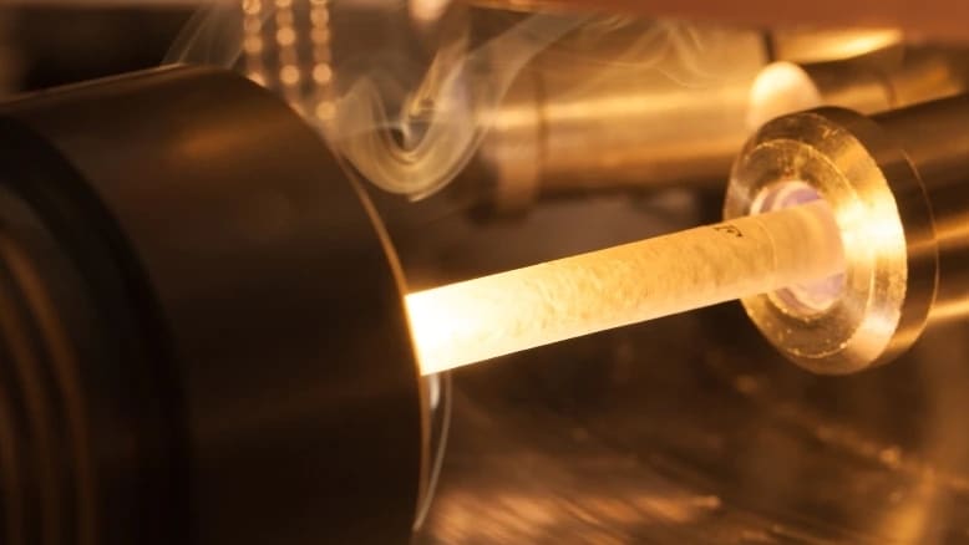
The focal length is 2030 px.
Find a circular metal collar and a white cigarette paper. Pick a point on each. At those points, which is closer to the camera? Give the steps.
Circular metal collar: pixel (863, 228), depth ≈ 21.3 cm
White cigarette paper: pixel (623, 284), depth ≈ 19.2 cm
Comparison: 19.2 < 21.3
Closer: white cigarette paper
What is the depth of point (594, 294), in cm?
19.0
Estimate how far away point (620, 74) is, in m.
0.260
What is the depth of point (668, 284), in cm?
19.6
